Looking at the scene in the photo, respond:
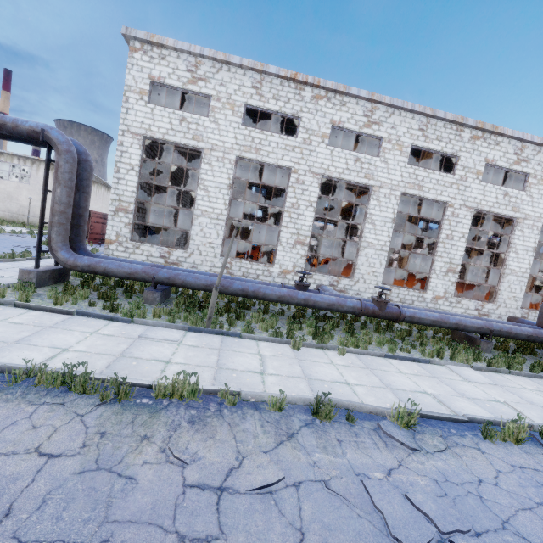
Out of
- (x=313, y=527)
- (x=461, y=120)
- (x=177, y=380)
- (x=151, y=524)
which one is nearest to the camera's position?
(x=151, y=524)

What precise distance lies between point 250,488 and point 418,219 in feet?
123

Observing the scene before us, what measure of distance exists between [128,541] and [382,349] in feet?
27.8

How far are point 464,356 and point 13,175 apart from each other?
2553 inches

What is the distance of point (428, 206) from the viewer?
31.6 metres

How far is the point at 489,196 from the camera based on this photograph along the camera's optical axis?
50.3 ft

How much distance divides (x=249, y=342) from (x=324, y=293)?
486 centimetres

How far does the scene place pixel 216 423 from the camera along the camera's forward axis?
4.08 meters

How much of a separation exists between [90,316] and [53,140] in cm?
595

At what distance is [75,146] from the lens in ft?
31.9

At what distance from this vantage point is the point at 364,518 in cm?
298

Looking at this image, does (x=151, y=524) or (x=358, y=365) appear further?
(x=358, y=365)

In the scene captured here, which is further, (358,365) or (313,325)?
(313,325)

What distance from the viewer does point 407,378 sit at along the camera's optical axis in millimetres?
7109

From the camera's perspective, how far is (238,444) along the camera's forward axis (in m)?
3.75

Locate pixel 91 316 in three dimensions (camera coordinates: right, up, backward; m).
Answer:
(-4.91, -1.23, -7.39)

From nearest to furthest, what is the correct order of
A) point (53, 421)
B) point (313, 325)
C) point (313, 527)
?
point (313, 527)
point (53, 421)
point (313, 325)

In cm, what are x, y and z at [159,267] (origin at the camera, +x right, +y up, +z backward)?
(-436, 15, -1054)

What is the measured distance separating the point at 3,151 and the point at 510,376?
47.0m

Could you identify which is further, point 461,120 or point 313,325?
point 461,120

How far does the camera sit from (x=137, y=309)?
7.88 m

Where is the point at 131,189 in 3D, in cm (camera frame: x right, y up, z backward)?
(-685, 399, -1324)

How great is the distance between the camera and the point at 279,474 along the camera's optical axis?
10.6 ft
